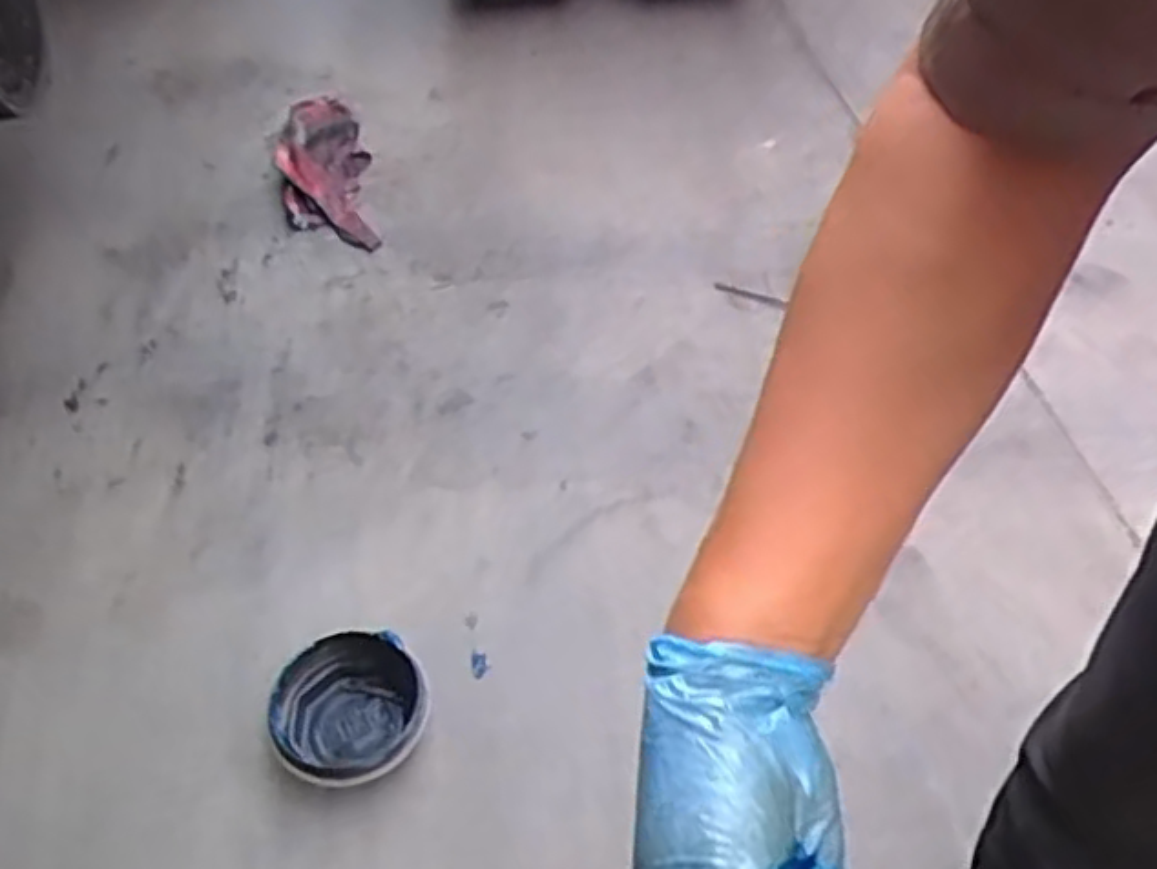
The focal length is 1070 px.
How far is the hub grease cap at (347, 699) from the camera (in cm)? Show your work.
Opposite edges: (267, 709), (428, 709)
Real size: about 17.3 cm
Size in the image = 428 - 267 = 161 px
Depth = focal length * real size / size in the image = 1070 * 17.3 / 161 = 115.0 cm
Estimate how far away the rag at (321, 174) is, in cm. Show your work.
Opposite edges: (327, 95), (343, 240)
Real size: about 23.9 cm
Size in the image = sqrt((343 - 327)^2 + (240 - 95)^2) = 146 px
Depth = focal length * real size / size in the image = 1070 * 23.9 / 146 = 175.2 cm
